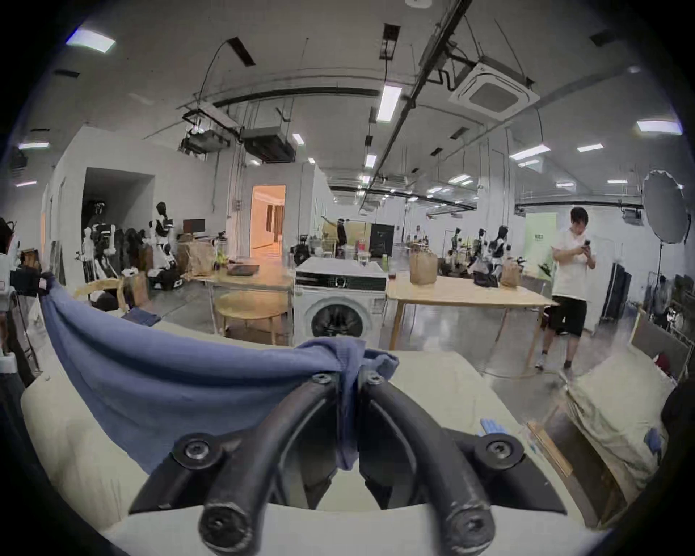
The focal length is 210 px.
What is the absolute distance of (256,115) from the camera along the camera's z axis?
4.537 m

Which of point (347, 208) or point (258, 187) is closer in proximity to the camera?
point (258, 187)

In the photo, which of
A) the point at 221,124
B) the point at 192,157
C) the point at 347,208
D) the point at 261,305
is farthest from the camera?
the point at 347,208

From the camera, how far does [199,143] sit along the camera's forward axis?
3.692m

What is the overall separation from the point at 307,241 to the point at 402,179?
6.574 metres

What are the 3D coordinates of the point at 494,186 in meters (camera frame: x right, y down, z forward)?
(4.329, -2.713, 4.676)

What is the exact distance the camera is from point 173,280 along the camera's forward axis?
275.3cm

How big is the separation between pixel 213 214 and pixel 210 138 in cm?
219.5

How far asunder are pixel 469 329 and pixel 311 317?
7.534ft

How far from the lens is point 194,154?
4181 mm

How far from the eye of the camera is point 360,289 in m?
1.264

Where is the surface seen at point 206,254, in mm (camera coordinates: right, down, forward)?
(-1090, -182, 1343)

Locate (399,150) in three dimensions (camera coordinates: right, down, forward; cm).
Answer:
(216.8, -528.2, 732.1)

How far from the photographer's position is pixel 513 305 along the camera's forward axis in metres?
1.230

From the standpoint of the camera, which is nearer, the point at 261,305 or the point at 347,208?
the point at 261,305

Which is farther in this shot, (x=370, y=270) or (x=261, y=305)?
(x=261, y=305)

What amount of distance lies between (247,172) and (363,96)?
13.628 feet

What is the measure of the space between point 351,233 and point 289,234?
227.2cm

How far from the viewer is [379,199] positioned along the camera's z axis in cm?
763.2

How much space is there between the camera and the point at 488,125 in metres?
4.242

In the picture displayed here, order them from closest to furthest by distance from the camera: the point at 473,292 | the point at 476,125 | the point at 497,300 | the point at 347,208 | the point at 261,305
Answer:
the point at 497,300 → the point at 473,292 → the point at 261,305 → the point at 476,125 → the point at 347,208

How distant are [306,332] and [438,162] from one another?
348.80 inches

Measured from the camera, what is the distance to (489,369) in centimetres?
157.2
